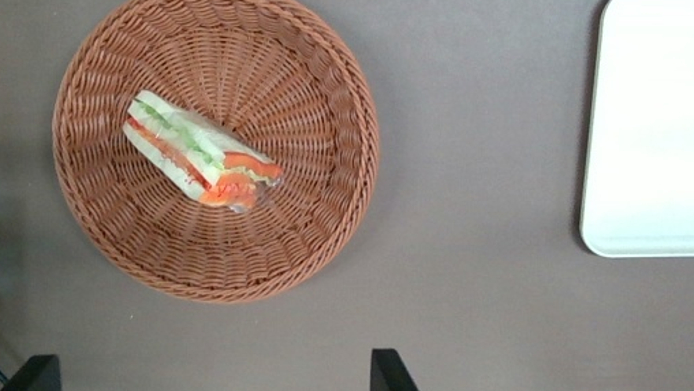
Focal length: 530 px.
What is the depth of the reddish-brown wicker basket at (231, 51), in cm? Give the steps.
Actual span ≈ 29.5 cm
Opposite edges: (53, 140), (377, 140)
Span in the image = 377 − 53 = 324 px
Distance = focal length × actual span / span in the image = 530 × 29.5 / 324 = 48.3 cm
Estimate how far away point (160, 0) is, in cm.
45.5
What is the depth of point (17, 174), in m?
0.544
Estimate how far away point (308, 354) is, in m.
0.577
